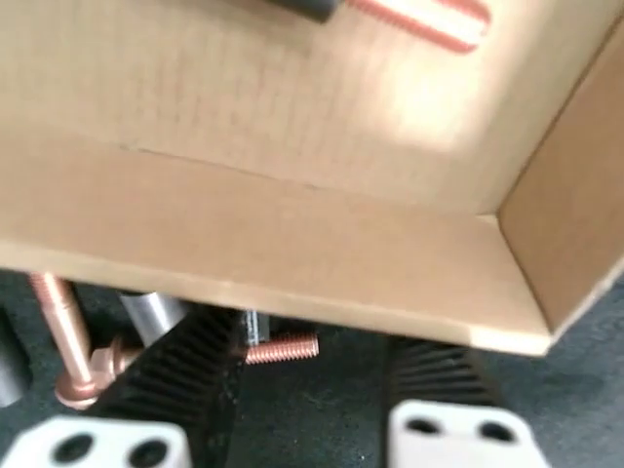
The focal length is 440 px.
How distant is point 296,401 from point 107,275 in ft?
0.375

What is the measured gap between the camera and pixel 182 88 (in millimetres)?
114

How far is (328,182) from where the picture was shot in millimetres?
126

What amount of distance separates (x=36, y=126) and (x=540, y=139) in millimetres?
136

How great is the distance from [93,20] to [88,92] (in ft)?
0.059

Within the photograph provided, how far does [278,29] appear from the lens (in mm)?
104

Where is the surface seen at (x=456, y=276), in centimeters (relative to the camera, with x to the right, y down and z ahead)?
(3.6, 1.1, 10.9)

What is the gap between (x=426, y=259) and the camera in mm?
111

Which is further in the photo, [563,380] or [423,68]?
[563,380]

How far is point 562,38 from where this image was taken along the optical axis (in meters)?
0.102

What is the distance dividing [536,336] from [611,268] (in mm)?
22

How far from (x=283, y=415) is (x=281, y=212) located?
11.2 centimetres

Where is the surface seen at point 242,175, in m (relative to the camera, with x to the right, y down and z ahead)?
(-0.019, -0.016, 0.125)

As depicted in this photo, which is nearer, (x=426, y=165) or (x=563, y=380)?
(x=426, y=165)

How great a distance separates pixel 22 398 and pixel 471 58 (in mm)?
221

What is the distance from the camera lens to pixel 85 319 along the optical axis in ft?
0.524

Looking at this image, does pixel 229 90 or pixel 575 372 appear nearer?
pixel 229 90

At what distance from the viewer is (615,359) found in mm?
158

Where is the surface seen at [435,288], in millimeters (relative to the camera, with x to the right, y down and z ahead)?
(29, 13, 104)

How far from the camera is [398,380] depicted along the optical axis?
0.291 ft

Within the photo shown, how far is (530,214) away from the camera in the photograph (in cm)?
11.4
